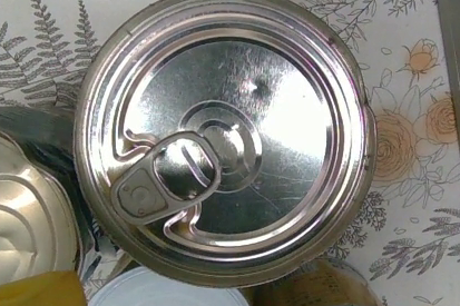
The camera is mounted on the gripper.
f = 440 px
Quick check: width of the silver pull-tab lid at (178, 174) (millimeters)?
Approximately 18 millimeters
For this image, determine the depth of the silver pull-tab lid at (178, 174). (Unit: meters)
Approximately 0.124 meters
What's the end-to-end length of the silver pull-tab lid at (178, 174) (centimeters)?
Approximately 3.1 centimeters
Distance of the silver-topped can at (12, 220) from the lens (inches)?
Approximately 4.8 inches
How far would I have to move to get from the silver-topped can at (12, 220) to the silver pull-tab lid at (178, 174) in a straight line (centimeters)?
Approximately 4.8 centimeters
